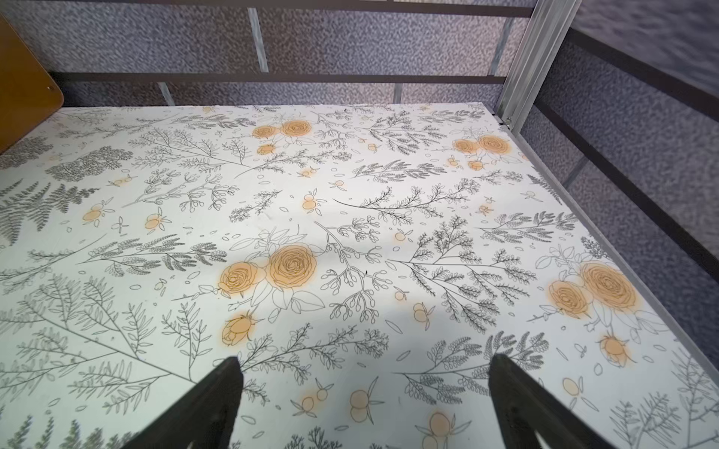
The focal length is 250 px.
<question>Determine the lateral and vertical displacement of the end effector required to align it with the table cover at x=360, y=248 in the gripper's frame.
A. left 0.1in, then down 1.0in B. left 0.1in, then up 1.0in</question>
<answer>A</answer>
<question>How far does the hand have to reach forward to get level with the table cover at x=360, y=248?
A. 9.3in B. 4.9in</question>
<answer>B</answer>
